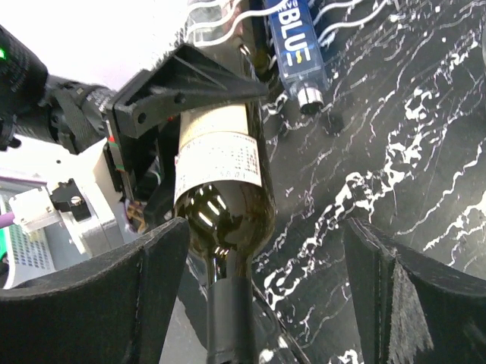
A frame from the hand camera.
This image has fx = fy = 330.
[request] Which piece, right or left, would the wine bottle at pixel (x=224, y=204) land in if the picture were sliced top to bottom at a point between the blue bottle at pixel (x=303, y=75) and the wine bottle at pixel (x=224, y=204)?
[reply] left
[request] If the rule is 'grab the wine bottle at pixel (x=224, y=204) unless it is closer to the camera than the blue bottle at pixel (x=303, y=75)', should the wine bottle at pixel (x=224, y=204) be grabbed?
[reply] no
[request] If the wine bottle at pixel (x=224, y=204) were pushed straight toward the blue bottle at pixel (x=303, y=75), which way would it move from the camera's view, right or left?
[reply] right
[request] Which of the wine bottle at pixel (x=224, y=204) or the blue bottle at pixel (x=303, y=75) survives longer if the picture is cropped upward from its bottom?
[reply] the blue bottle
